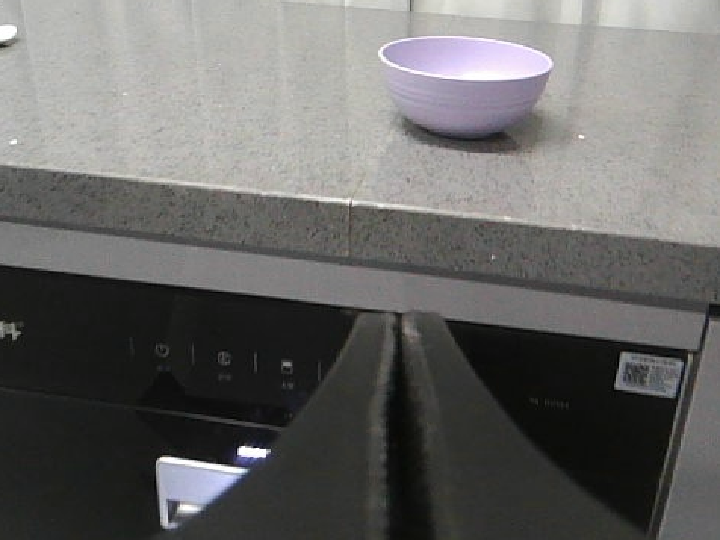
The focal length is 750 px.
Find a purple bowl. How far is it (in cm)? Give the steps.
Pixel: (460, 86)
Endpoints: (387, 86), (543, 86)
Span in the image = 543 - 387 = 156 px
Physical span: about 11.5 cm
Depth = focal length * physical span / span in the image = 750 * 11.5 / 156 = 55.3 cm
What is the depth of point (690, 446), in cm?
50.3
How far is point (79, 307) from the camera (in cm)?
55.3
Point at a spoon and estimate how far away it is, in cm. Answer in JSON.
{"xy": [3, 34], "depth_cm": 76.7}
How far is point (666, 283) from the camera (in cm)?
45.0
